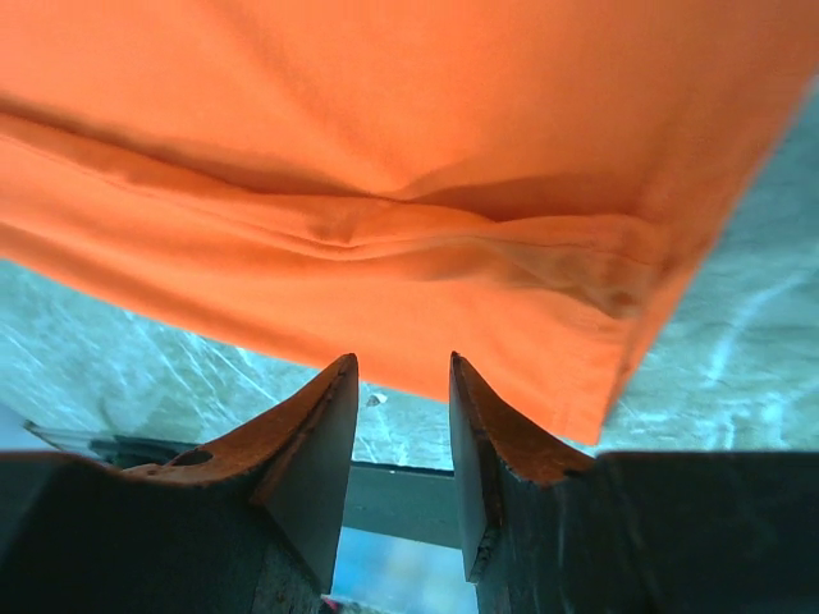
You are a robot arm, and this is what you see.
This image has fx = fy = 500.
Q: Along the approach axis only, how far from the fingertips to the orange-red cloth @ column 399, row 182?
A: 0.040 meters.
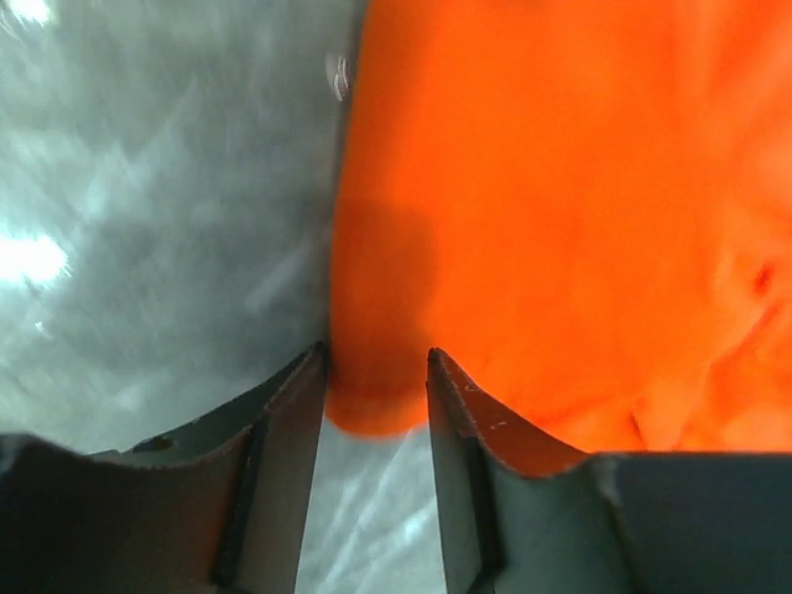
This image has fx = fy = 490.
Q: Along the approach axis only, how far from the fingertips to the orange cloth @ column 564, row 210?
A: 0.027 meters.
